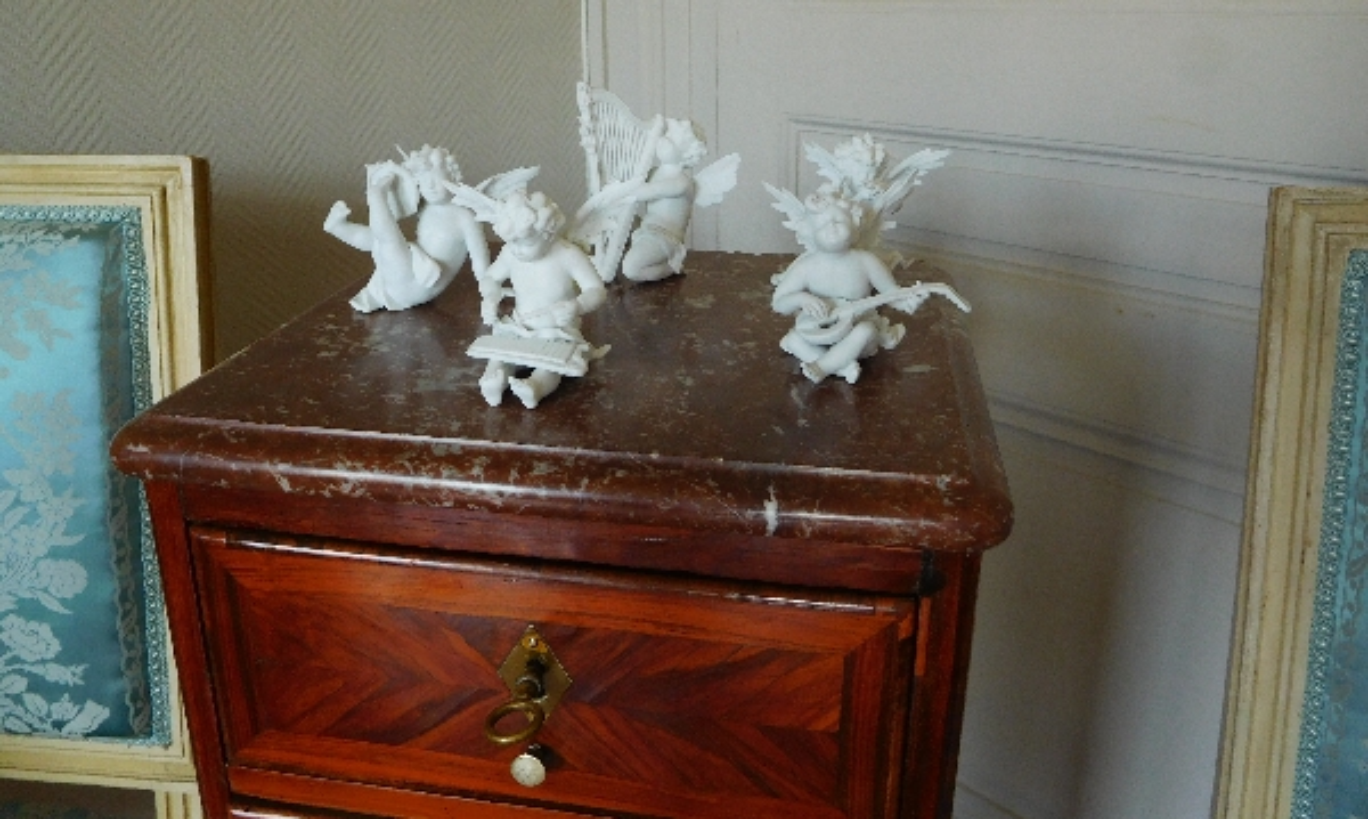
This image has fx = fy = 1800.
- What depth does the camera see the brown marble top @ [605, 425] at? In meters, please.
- About 0.840m.
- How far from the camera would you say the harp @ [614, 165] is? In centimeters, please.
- 108.0cm from the camera.
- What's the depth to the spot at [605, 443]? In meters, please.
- Looks like 0.821m.
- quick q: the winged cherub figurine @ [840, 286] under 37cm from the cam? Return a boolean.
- false
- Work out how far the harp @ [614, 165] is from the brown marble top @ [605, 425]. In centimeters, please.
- Straight line: 28.5cm.
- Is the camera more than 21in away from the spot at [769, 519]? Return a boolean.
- true
